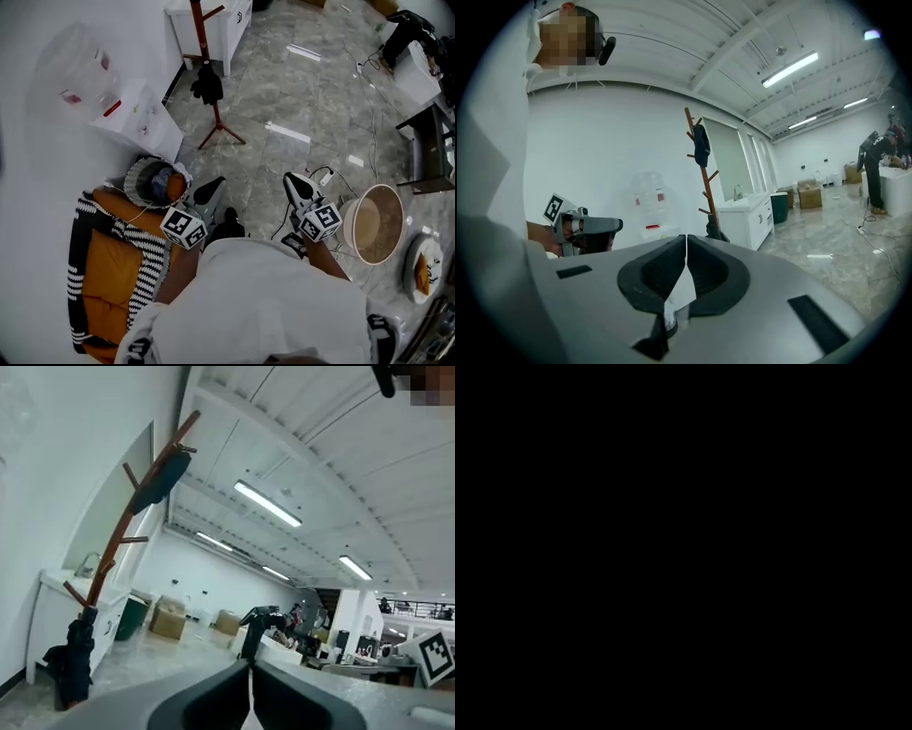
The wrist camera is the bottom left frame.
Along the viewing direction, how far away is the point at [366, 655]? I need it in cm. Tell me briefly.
In camera coordinates, the point at [366, 655] has a depth of 322.6 centimetres.
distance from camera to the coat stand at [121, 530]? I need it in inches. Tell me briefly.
The distance from the camera to the coat stand at [121, 530] is 20.6 inches.
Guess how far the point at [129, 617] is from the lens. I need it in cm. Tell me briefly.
Seen from the camera, the point at [129, 617] lies at a depth of 232.7 centimetres.
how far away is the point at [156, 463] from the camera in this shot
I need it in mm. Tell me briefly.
The depth of the point at [156, 463] is 573 millimetres.
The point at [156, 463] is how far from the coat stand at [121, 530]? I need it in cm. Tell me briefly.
The distance of the coat stand at [121, 530] from the point at [156, 463] is about 24.8 centimetres.
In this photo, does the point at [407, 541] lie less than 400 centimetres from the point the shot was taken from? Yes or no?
Yes
